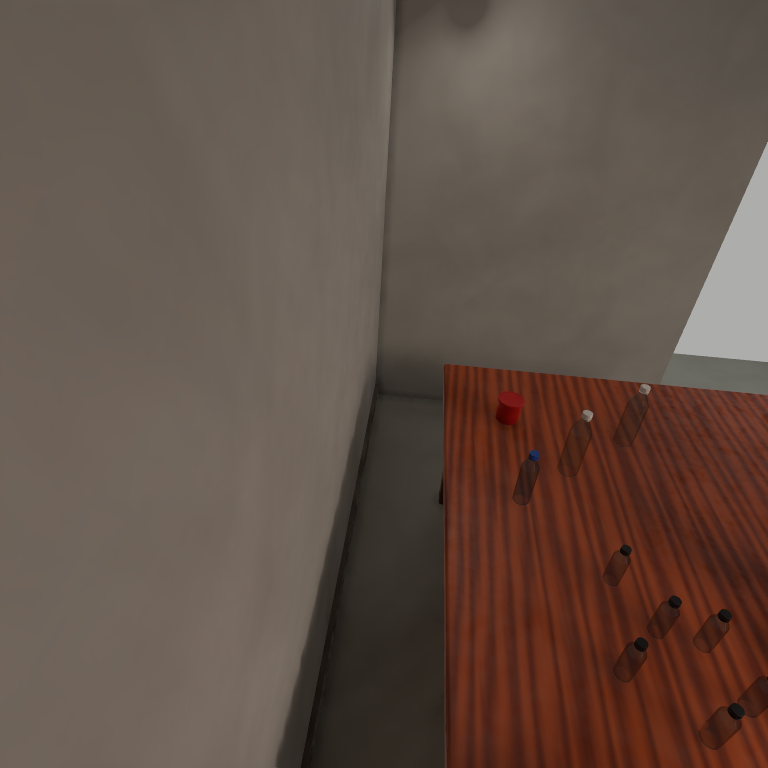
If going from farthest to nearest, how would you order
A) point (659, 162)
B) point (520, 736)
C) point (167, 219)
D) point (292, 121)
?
point (659, 162), point (520, 736), point (292, 121), point (167, 219)

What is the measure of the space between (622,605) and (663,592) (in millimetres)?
129

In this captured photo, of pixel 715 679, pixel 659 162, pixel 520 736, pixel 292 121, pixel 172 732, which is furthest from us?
pixel 659 162

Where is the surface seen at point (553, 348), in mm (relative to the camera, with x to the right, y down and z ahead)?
(990, -207, 2919)

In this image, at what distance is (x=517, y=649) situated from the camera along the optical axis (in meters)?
1.139

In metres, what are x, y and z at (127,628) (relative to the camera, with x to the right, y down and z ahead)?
(-0.206, 0.196, 0.401)

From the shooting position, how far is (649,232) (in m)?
2.504

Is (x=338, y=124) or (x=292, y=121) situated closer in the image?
(x=292, y=121)

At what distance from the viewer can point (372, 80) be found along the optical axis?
157.3cm

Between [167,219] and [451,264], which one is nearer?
[167,219]

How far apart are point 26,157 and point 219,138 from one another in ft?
0.853

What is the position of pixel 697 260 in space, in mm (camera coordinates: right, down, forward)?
(1605, -632, 2559)

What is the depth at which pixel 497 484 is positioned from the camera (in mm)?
1565

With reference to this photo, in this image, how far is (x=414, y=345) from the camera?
2.996 meters

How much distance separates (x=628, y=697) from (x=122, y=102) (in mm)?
1325

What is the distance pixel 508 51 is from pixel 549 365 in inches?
64.05

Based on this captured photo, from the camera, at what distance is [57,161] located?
275 millimetres

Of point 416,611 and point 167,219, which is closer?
point 167,219

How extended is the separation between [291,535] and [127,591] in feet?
2.086

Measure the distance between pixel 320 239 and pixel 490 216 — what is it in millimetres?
1754

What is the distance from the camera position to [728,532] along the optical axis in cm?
145.7

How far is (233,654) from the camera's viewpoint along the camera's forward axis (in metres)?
0.696

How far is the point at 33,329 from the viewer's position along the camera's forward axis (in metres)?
0.270
